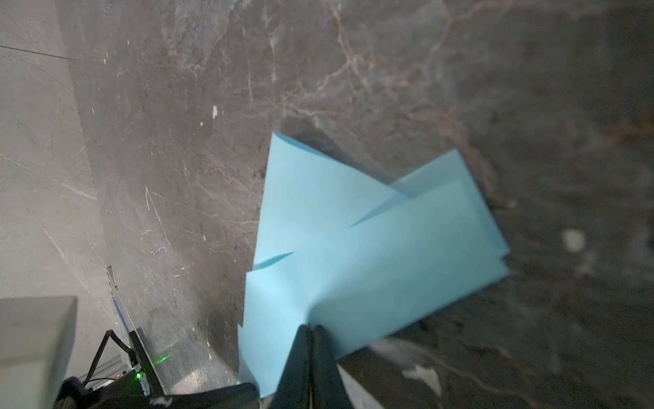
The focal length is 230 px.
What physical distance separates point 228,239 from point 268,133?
0.219 ft

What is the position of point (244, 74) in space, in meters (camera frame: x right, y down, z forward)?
(-0.028, -0.051, 0.096)

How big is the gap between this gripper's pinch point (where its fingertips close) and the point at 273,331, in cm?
3.0

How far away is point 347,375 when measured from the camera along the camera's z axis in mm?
90

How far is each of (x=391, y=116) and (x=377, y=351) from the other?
2.81 inches

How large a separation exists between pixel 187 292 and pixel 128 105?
165 mm

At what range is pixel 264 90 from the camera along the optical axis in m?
0.090

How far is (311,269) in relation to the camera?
90mm

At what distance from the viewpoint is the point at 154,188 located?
20.2 cm

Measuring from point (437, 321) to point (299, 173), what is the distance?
0.061 meters

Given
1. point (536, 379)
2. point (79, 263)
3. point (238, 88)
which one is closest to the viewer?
point (536, 379)

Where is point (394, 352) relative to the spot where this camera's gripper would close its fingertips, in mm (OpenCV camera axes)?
(28, -6, -20)

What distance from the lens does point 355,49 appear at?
64 millimetres

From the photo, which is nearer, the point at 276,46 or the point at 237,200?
the point at 276,46

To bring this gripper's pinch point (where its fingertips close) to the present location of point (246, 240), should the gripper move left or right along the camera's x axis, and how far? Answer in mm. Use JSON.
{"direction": "left", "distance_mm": 33}

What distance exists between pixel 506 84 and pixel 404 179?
27 mm

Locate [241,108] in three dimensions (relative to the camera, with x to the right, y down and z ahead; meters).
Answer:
(-0.031, -0.040, 0.101)

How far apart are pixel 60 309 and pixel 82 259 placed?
65.6 centimetres

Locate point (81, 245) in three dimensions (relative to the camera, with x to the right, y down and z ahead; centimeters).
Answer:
(-54.0, 8.7, 53.6)

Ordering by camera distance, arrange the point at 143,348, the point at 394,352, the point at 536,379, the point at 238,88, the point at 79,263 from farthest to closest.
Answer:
the point at 79,263 > the point at 143,348 > the point at 238,88 > the point at 394,352 > the point at 536,379

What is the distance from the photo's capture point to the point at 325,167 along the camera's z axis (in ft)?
0.255

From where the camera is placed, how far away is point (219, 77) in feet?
0.353

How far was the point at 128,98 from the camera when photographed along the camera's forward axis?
0.202 metres

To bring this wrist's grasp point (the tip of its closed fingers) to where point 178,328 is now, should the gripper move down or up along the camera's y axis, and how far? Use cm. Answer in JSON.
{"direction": "down", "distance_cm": 6.9}

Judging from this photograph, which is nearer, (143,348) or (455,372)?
(455,372)

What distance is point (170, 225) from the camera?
194 mm

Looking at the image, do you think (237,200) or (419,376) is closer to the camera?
(419,376)
